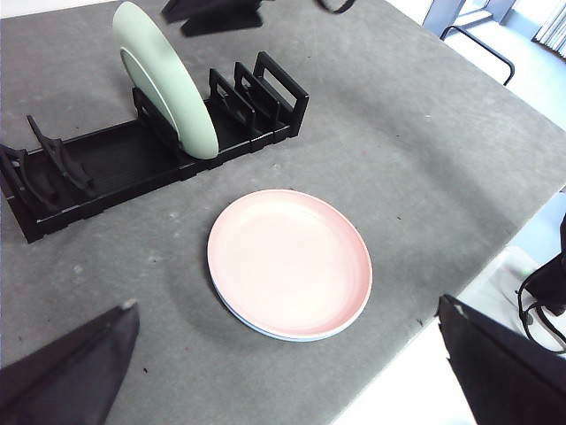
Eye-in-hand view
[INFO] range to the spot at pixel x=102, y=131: 54.4 cm.
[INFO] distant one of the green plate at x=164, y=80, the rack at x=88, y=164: The rack.
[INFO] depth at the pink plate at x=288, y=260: 50.7 cm.
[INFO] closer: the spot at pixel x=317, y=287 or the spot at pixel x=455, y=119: The spot at pixel x=317, y=287.
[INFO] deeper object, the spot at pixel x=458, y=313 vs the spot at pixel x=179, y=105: The spot at pixel x=179, y=105.
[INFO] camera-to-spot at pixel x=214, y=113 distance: 63.5 cm.
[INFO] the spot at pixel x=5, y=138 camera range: 52.7 cm.
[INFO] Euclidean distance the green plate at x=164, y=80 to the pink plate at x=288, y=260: 25.2 cm.
